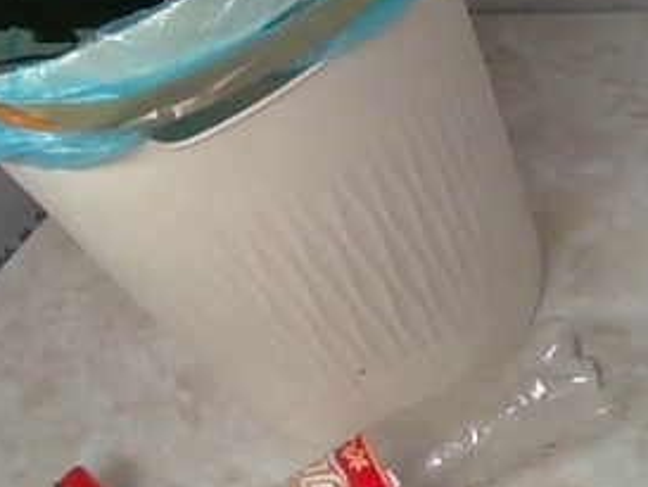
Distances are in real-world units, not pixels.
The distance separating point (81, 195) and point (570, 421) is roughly 26 cm.
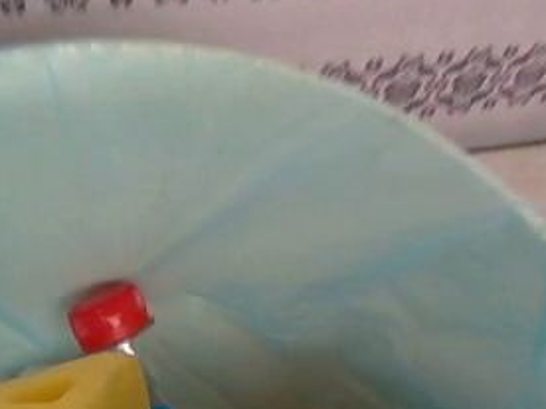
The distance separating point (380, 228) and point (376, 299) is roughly 3 cm.
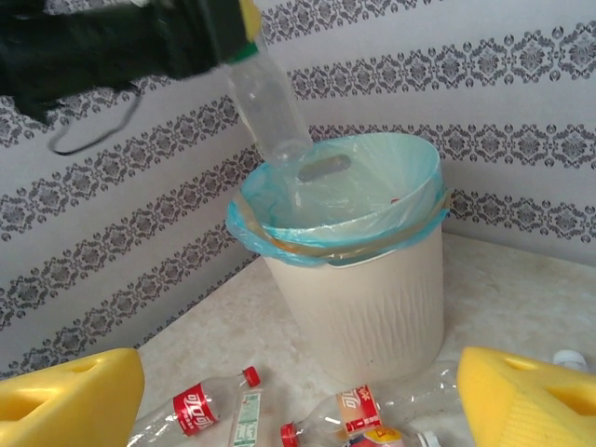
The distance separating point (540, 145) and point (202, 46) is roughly 54 cm.
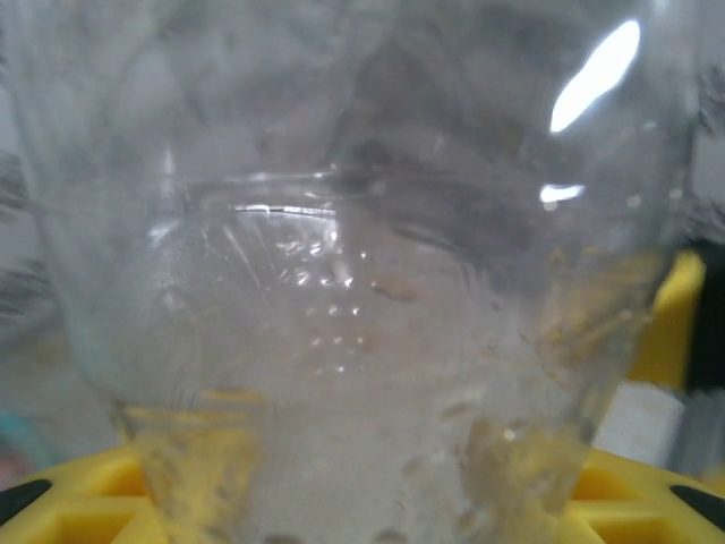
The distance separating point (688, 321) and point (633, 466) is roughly 12 cm.
